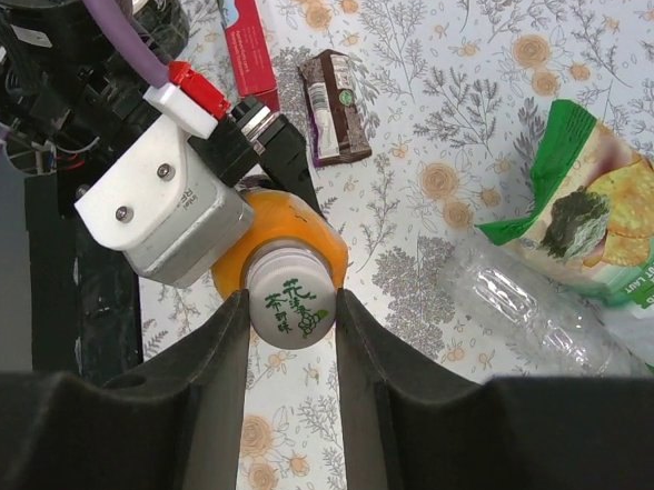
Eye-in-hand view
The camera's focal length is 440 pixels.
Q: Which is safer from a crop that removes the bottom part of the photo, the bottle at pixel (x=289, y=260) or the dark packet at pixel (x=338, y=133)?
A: The dark packet.
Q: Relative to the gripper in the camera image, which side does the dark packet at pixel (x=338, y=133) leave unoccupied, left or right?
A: Left.
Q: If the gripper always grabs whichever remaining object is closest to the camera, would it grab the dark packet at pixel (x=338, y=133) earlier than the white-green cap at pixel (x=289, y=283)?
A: No.
